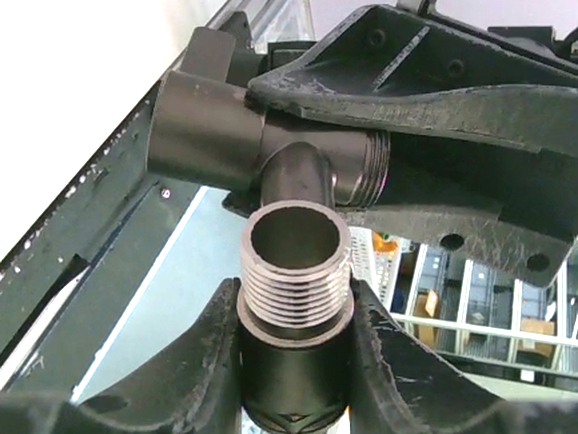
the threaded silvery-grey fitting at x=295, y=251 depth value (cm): 11.8
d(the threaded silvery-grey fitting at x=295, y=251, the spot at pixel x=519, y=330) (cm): 452.6
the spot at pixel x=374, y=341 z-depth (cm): 9.7
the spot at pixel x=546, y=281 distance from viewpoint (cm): 20.3
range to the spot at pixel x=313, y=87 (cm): 15.7
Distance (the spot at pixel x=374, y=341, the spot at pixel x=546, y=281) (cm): 13.1
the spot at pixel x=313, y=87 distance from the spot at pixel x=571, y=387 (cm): 466.5
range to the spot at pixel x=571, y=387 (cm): 412.9
